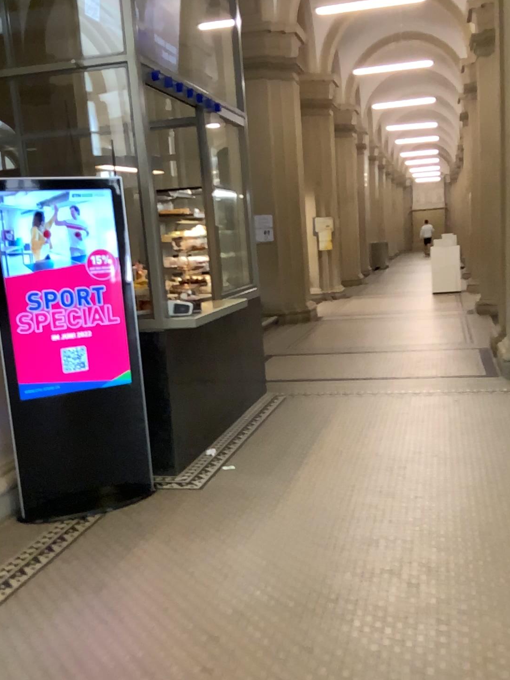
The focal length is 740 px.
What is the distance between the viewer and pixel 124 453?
443cm

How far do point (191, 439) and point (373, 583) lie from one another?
2.11m

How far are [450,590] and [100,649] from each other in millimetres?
1366

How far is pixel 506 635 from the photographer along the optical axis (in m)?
2.54

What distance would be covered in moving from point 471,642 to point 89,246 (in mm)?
2843

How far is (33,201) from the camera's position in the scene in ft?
13.2

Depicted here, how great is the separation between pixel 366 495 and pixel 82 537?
1.52 m

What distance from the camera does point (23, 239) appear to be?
3.99m

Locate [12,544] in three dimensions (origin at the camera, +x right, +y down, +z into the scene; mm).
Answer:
(-1221, 1033, 3756)

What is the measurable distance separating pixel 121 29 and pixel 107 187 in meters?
0.89

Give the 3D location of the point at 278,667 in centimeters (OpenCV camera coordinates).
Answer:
(8, 111, 247)

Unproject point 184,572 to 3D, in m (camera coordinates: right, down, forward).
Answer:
(-0.31, 1.03, 3.26)

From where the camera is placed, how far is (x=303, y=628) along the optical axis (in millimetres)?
2706

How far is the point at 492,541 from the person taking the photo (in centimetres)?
331

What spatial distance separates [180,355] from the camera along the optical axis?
477 cm

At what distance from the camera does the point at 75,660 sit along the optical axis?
2624 millimetres

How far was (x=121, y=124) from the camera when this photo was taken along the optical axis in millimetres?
4398
